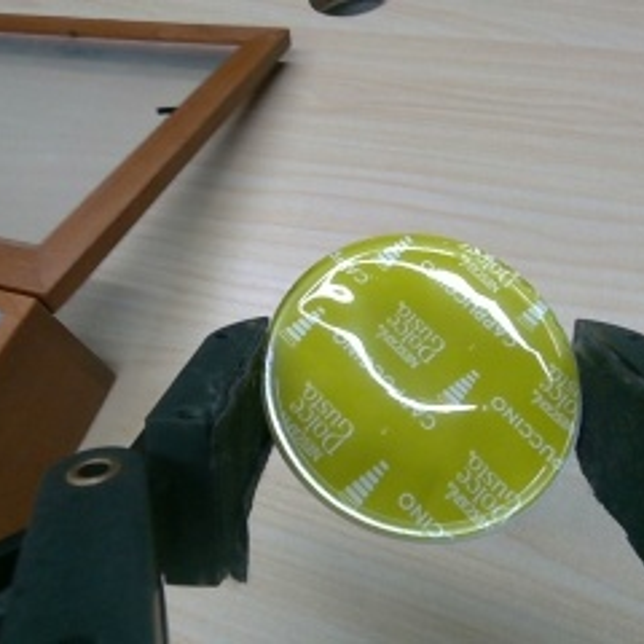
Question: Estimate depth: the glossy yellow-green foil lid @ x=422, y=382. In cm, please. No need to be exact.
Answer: I'd estimate 8 centimeters.

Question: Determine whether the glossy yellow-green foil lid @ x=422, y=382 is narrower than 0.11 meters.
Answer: Yep

